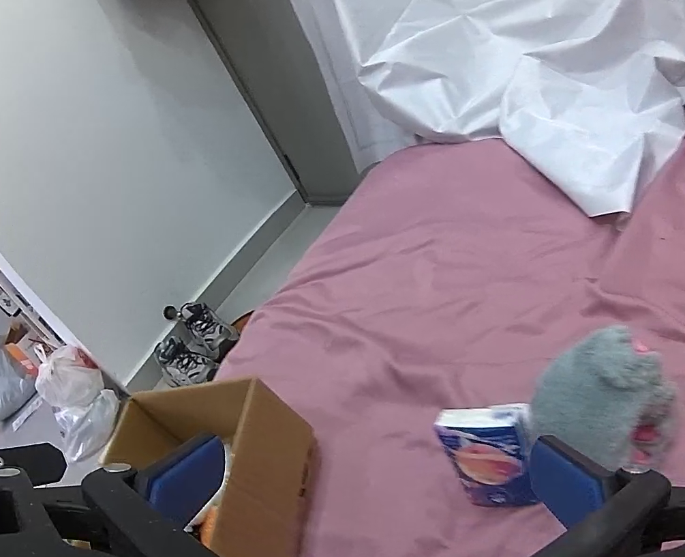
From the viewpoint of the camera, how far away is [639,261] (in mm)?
361

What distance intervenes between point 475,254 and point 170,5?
1.32 meters

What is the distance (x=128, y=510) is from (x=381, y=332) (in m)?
0.39

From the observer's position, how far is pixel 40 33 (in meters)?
1.04

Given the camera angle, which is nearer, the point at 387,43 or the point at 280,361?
the point at 280,361

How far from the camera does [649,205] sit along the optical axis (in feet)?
1.28

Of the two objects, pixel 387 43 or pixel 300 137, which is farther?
pixel 300 137

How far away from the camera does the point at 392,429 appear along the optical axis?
366 millimetres

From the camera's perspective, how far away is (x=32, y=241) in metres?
1.12

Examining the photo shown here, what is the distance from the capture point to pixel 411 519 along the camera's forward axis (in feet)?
0.99

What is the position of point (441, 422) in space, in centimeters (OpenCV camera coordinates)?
(5.5, 8.0, 27.5)

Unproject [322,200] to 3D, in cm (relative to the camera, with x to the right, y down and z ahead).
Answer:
(-7.0, -26.4, 171.1)

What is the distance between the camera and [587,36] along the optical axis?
55.3 centimetres

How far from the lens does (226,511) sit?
0.905 feet

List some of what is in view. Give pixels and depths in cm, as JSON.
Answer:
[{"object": "grey plush", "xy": [600, 399], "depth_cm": 22.4}, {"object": "bed", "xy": [566, 290], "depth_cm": 38.2}, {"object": "crumpled white sheet", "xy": [532, 72], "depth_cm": 59.8}, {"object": "blue carton", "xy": [481, 457], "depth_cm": 26.3}]

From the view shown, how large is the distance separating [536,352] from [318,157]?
132.0 cm

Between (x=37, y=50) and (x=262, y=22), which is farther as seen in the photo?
(x=262, y=22)

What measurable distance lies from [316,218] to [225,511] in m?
1.43
